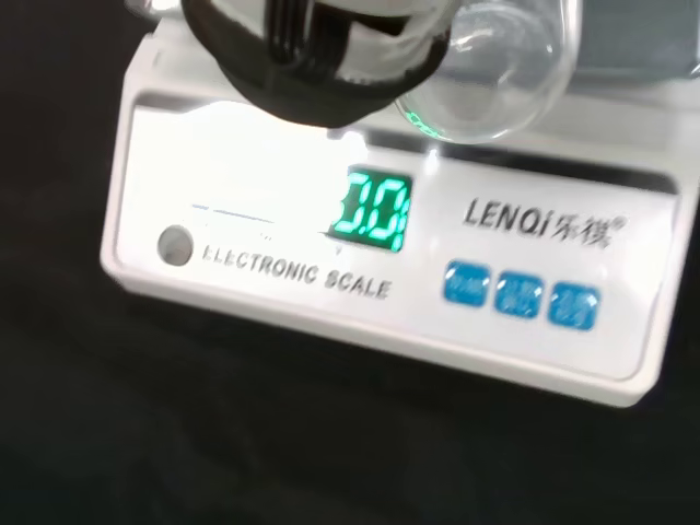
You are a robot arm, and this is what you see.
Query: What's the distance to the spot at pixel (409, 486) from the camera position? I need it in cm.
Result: I'd estimate 22 cm.
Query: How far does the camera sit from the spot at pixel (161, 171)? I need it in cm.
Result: Its depth is about 23 cm.
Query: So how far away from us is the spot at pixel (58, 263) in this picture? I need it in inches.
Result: Around 11 in.
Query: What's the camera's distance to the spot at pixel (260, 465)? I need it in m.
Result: Depth: 0.22 m.
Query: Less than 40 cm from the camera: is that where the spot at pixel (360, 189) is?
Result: yes
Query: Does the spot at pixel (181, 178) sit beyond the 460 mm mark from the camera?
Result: no
